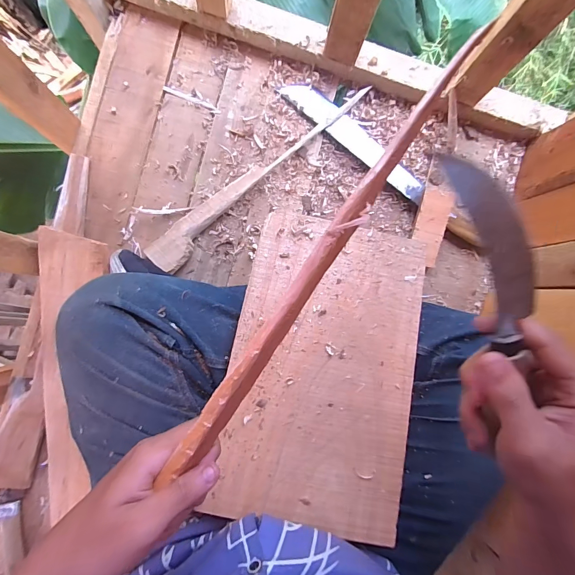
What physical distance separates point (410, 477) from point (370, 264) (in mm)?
241

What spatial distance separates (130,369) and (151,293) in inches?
3.07

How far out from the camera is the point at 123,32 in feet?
1.78

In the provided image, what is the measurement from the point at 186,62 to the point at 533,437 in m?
0.64

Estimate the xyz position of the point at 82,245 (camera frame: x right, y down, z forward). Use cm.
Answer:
(-28.1, -5.7, 48.0)

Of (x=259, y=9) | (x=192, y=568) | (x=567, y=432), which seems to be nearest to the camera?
(x=567, y=432)

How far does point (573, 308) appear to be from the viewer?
1.347ft

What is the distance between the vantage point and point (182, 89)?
55.6cm

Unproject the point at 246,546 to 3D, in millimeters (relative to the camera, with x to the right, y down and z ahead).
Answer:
(-35, 221, 298)

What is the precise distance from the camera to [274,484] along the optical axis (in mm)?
352

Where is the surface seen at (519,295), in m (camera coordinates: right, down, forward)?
(0.127, 0.004, 0.191)

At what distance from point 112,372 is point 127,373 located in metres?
0.01

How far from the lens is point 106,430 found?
0.35 meters

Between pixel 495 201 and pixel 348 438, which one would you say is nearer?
pixel 495 201

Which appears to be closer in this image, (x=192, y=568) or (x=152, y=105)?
(x=192, y=568)

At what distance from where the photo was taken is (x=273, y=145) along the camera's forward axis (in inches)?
22.34

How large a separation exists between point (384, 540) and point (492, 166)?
57.7cm

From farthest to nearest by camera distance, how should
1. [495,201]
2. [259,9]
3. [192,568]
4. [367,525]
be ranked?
[259,9], [367,525], [192,568], [495,201]

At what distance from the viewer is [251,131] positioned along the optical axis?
1.848 feet

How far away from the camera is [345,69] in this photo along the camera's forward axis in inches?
21.49

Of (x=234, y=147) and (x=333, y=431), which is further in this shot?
(x=234, y=147)

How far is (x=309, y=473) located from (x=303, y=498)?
0.080 ft

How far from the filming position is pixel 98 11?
1.729 ft
